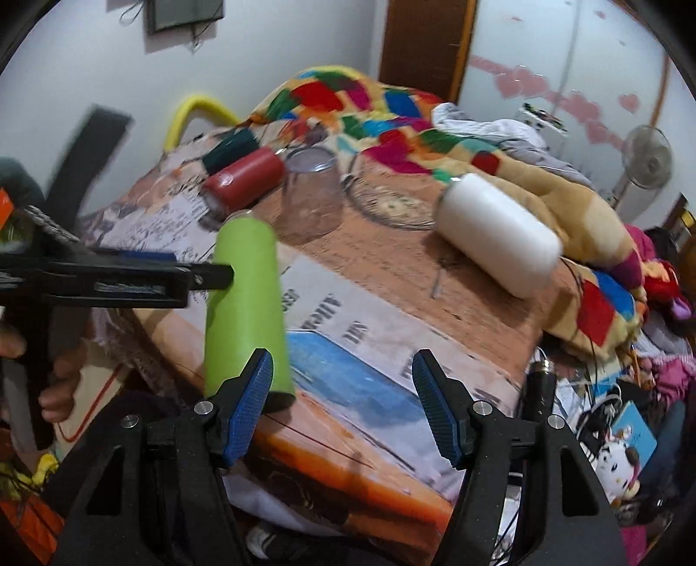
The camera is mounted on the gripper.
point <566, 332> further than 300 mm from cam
yes

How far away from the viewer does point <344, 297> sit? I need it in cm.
25.6 cm

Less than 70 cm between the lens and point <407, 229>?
yes

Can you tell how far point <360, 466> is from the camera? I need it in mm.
170 mm

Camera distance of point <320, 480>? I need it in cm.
16.8 cm

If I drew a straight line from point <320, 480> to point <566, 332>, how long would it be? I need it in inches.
19.0 in

